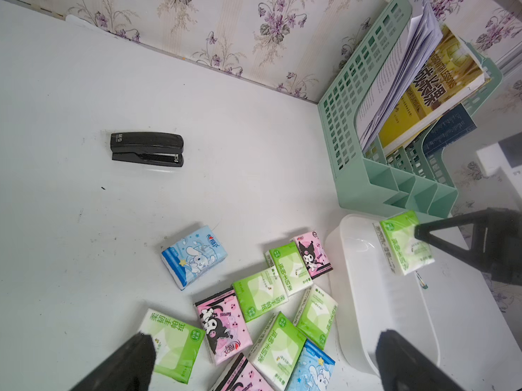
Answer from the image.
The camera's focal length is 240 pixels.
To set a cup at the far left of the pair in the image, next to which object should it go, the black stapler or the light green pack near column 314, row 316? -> The black stapler
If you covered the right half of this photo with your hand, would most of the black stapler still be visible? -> Yes
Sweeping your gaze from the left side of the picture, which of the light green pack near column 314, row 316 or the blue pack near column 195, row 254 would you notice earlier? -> The blue pack
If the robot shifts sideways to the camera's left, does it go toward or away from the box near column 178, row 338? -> Toward
